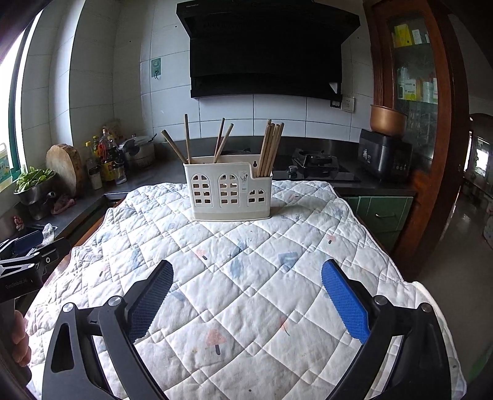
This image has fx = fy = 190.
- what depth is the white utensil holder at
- 16.4 in
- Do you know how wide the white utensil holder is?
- 7.4 in
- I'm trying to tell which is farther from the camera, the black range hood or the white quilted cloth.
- The black range hood
